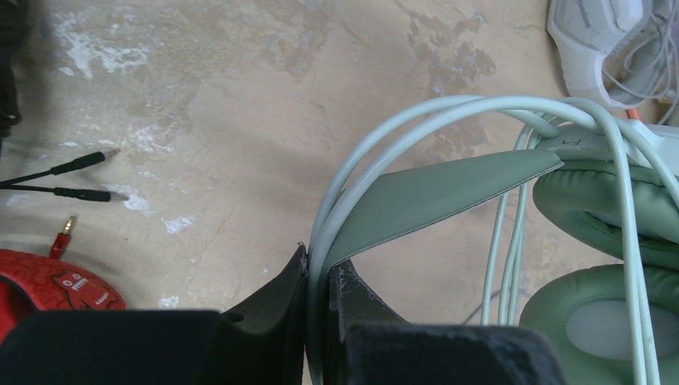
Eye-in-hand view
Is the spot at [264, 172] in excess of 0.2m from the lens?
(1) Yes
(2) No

(1) Yes

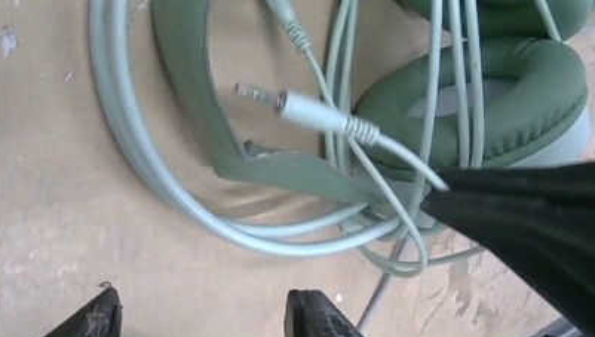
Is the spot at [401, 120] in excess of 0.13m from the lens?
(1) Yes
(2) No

(1) Yes

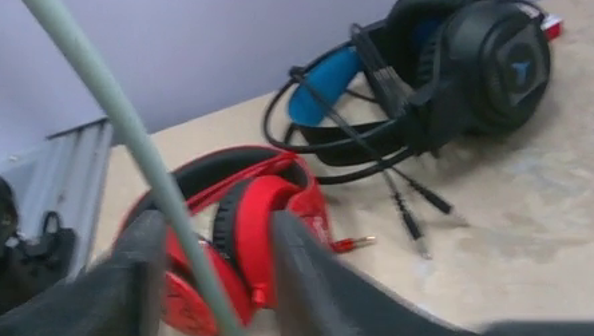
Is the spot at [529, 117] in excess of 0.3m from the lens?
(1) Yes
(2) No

(1) Yes

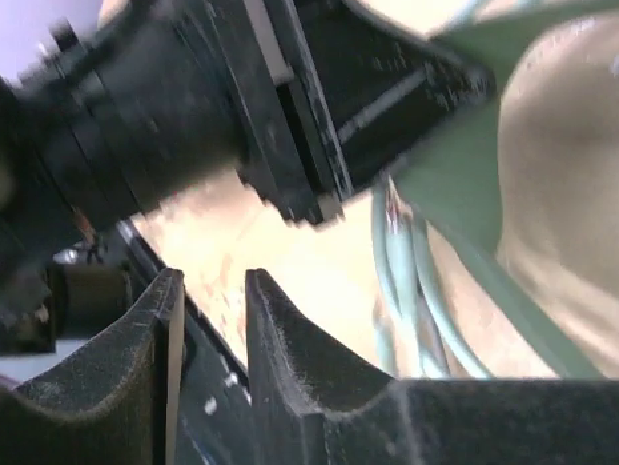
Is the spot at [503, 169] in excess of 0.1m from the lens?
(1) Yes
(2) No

(1) Yes

